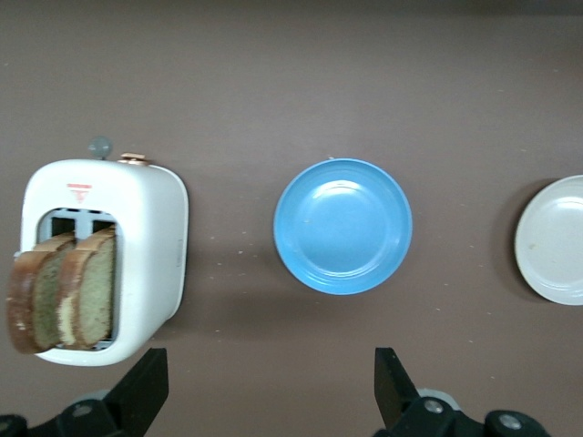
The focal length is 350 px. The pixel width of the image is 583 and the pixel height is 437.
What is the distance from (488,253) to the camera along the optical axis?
54.7cm

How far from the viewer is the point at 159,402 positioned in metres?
0.144

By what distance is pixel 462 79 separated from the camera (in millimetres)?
520

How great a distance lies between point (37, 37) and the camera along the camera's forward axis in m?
0.492

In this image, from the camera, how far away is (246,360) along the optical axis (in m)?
0.550

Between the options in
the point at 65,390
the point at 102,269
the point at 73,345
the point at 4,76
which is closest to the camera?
the point at 73,345

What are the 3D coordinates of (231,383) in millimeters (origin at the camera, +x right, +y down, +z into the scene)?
(-99, 255, 553)

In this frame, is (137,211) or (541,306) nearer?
(137,211)

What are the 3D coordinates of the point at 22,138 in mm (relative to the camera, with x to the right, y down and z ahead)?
(-394, -121, 505)

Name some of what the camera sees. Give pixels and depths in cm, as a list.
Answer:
- beige plate (556, 239): 54.3 cm

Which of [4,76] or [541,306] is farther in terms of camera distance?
[541,306]

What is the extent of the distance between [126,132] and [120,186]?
0.616ft

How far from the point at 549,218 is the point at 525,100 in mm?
185

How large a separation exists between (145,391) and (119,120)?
47.7 centimetres

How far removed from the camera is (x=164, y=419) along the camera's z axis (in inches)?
21.84

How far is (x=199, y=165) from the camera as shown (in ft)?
1.702

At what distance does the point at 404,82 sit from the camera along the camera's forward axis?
518mm

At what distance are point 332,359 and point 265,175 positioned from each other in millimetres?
306
